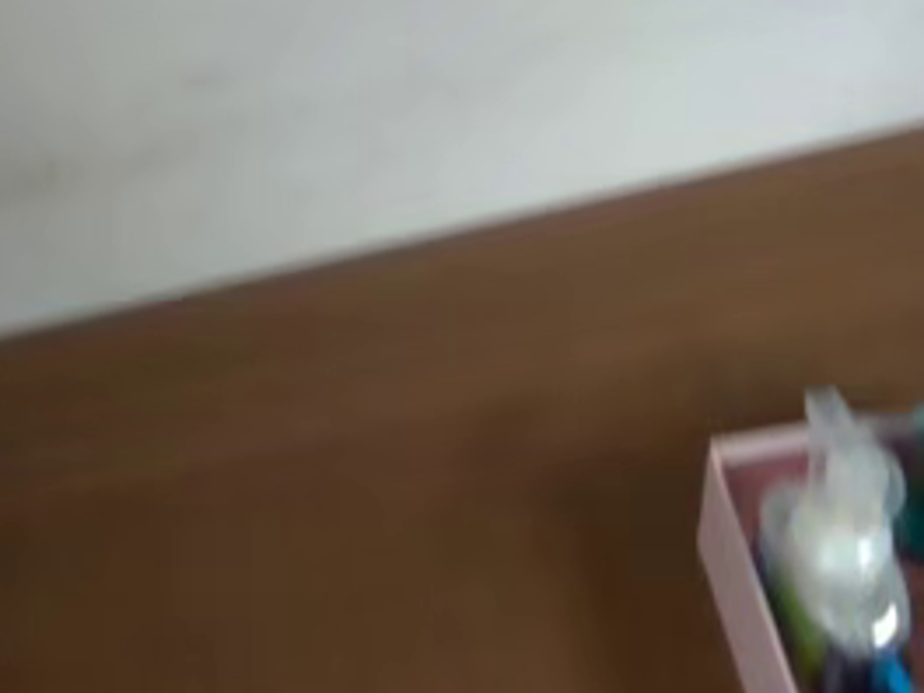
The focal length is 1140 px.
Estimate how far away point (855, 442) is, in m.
0.465
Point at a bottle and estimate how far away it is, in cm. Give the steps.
Position in the image: (831, 516)
Opposite edges: (762, 561), (895, 554)
Apparent span = sqrt((895 - 762)**2 + (561 - 554)**2) = 133 px
Physical span ~ 5.6 cm
Distance = focal length * physical span / apparent span = 1140 * 5.6 / 133 = 48.0 cm
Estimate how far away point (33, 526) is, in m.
0.679
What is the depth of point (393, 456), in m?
0.680
